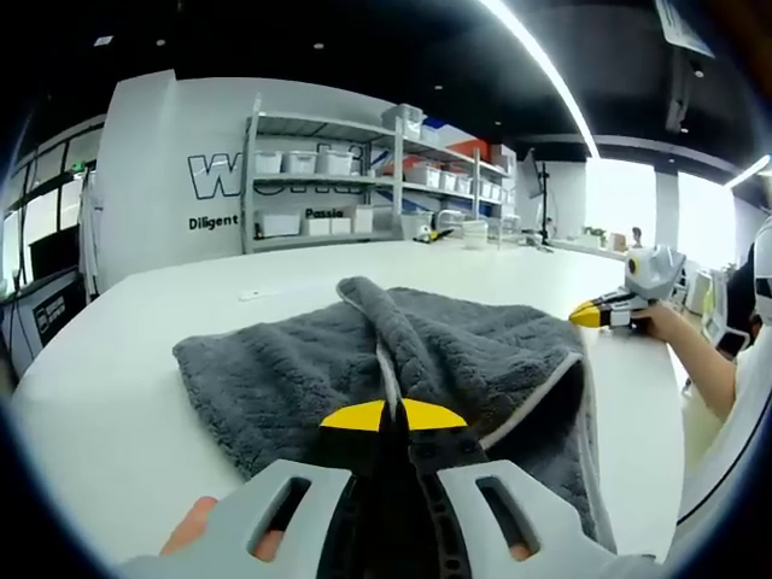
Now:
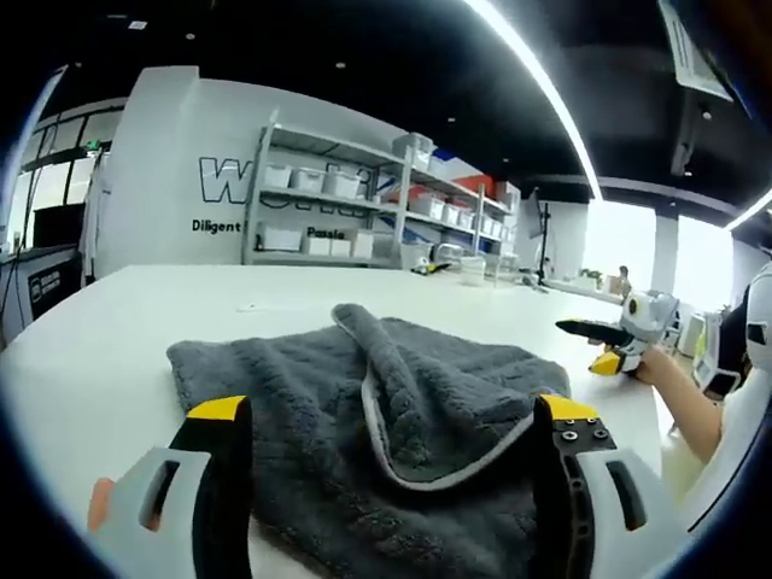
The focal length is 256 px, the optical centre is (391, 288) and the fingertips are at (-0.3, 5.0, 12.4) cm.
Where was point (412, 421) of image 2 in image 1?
[425, 392]
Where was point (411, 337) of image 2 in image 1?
[420, 304]
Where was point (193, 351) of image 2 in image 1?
[198, 346]
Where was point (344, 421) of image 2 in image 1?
[358, 398]
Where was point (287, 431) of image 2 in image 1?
[299, 414]
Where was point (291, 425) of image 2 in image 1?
[302, 408]
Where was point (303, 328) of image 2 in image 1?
[308, 308]
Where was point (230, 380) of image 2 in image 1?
[240, 370]
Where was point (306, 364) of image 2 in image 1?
[315, 344]
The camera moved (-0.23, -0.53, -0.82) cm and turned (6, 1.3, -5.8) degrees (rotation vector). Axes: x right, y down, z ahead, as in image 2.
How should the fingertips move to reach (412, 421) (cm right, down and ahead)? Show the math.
In image 1: (425, 392)
Lens distortion: small
Corrected for the turn = (425, 392) rotated by (-6, -1.3, 5.8) degrees = (408, 427)
Shift in y = 427 − 421 = 6 px, too small to triangulate
Depth by eye ≈ 14.3 cm
Right of the camera ≈ 1.3 cm
Down from the camera ≈ 8.2 cm
Offset = (right, down, depth) − fingertips = (1.3, 8.2, 14.3) − (-0.3, 5.0, 12.4) = (1.6, 3.2, 1.9) cm
Between the fingers? no
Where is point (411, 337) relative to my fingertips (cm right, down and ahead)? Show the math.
In image 1: (420, 304)
Lens distortion: small
Corrected for the turn = (420, 304) rotated by (-6, -1.3, 5.8) degrees = (411, 334)
Shift in y = 334 − 337 = -3 px, too small to triangulate
Depth by eye ≈ 35.0 cm
Right of the camera = (x − centre x) × depth ÷ focal length = (411 − 391) × 35.0 ÷ 256 = 2.7 cm
Down from the camera = (y − centre y) × depth ÷ focal length = (337 − 288) × 35.0 ÷ 256 = 6.7 cm
Offset = (right, down, depth) − fingertips = (2.7, 6.7, 35.0) − (-0.3, 5.0, 12.4) = (3.0, 1.7, 22.6) cm
Between the fingers? no
